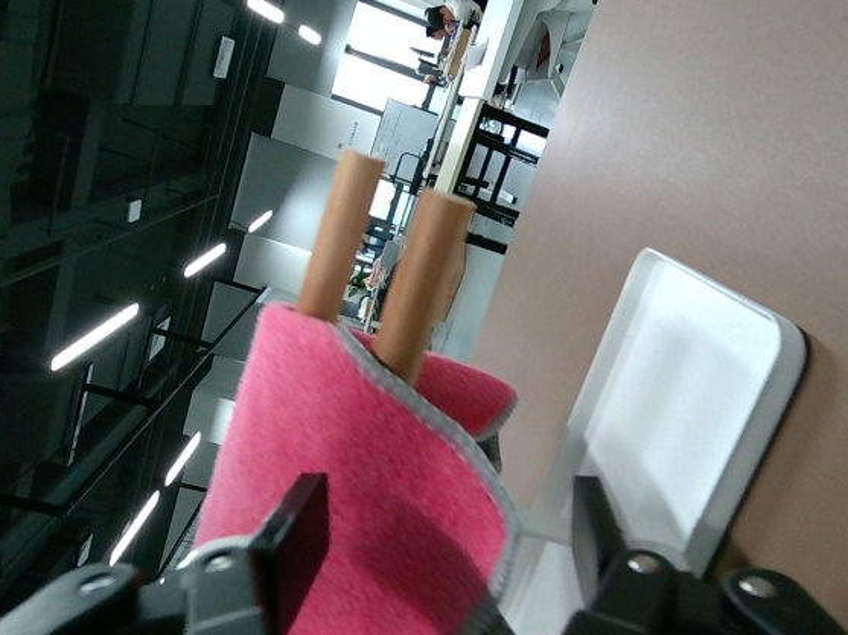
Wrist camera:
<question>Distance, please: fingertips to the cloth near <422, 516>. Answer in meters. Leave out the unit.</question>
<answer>0.015</answer>
